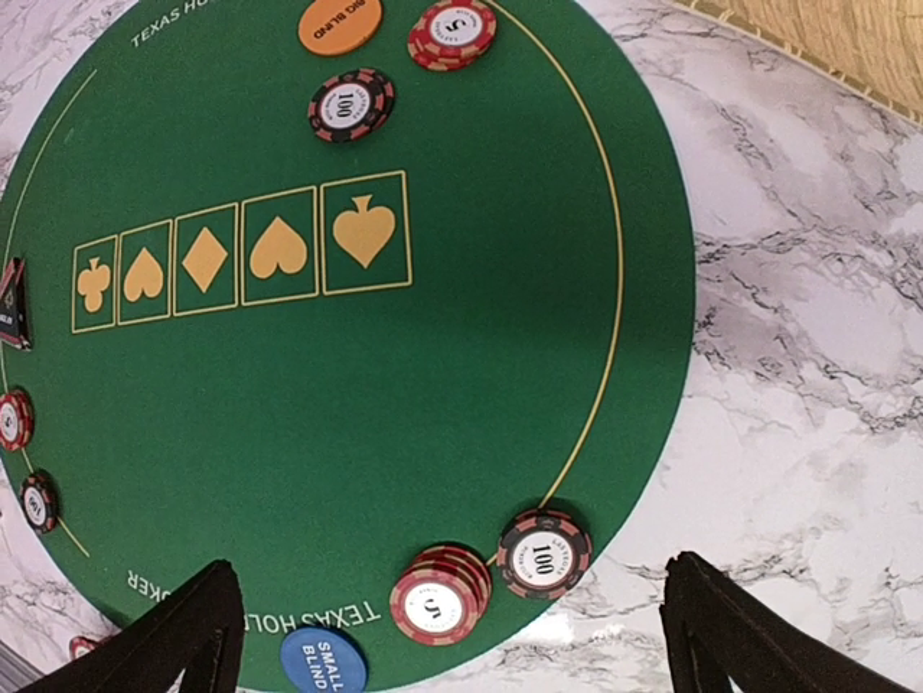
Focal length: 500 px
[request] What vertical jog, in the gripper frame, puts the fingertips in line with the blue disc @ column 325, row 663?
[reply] 15.4 cm down
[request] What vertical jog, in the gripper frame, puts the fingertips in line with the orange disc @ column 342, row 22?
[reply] 14.6 cm up
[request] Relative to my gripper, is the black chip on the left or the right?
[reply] right
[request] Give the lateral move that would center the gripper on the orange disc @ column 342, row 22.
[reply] 5.9 cm left
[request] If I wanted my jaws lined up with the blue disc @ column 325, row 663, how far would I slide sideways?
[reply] 6.5 cm left
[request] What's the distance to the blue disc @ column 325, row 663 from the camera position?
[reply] 21.4 cm
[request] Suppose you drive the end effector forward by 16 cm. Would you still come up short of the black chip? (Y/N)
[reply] N
